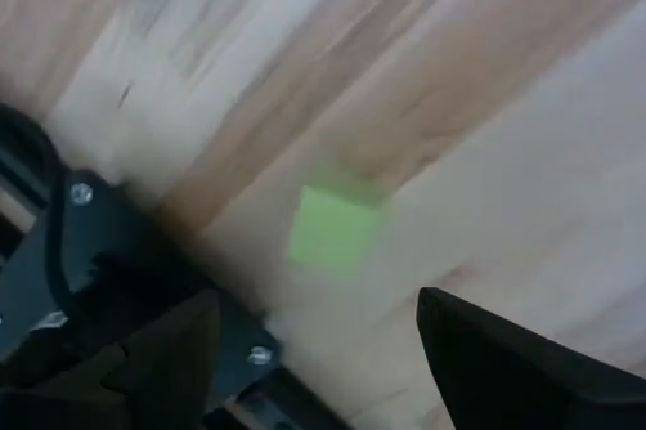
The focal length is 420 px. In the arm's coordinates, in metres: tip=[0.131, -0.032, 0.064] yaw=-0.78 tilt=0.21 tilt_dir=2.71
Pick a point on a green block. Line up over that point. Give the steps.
Green block: pixel (340, 216)
Where the gripper would land: (334, 231)
Offset right in the picture ≈ 0.002 m
Offset up in the picture ≈ 0.006 m
Picture right, in the arm's axes = (cos(yaw), sin(yaw)) = (cos(-0.78), sin(-0.78)) = (0.711, -0.703)
Picture up, in the arm's axes = (-sin(yaw), cos(yaw)) = (0.703, 0.711)
Move = offset right × picture right + offset up × picture up = 0.002 × (0.711, -0.703) + 0.006 × (0.703, 0.711) = (0.006, 0.003) m
Goal = tip + move = (0.131, -0.032) + (0.006, 0.003) = (0.137, -0.029) m
Distance to move = √(0.006² + 0.003²) = 0.007 m
Lined up already (within 0.02 m)? 0.007 < 0.02, so yes
